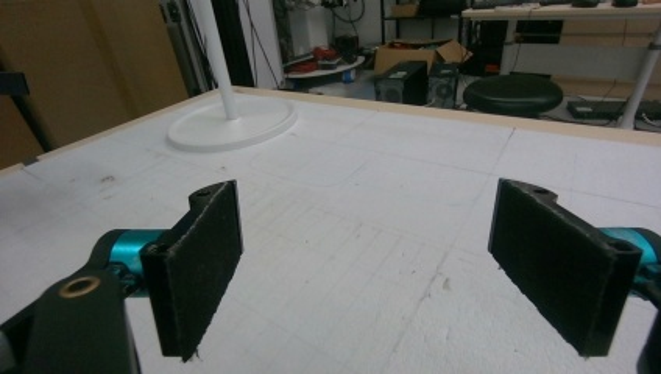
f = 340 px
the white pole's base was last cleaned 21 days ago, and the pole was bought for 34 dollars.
For this image, determine the depth of point [597, 78]. In cm, please. 179.4
Is point [270, 331] located more distant from the camera compared to point [345, 55]? (Y/N) N
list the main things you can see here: two black gripper fingers with teal parts, a white surface, a white pole on a round base, cardboard, a dark stool and some background clutter.
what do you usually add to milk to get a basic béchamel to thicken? a roux of butter and flour
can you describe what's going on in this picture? a robot gripper with two black padded fingers is held open over a scuffed white surface with nothing between the fingers. a white pole on a round base stands toward the back left. behind that is a cluttered room with cardboard, a stool and some equipment.
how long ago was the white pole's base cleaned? 21 days ago
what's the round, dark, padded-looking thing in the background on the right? a stool seat
Which is closer to the camera if you compare the stand near [233, 120] and point [184, 264]? point [184, 264]
Could you estimate how far point [61, 78] is from the camera? In cm, please. 156.0
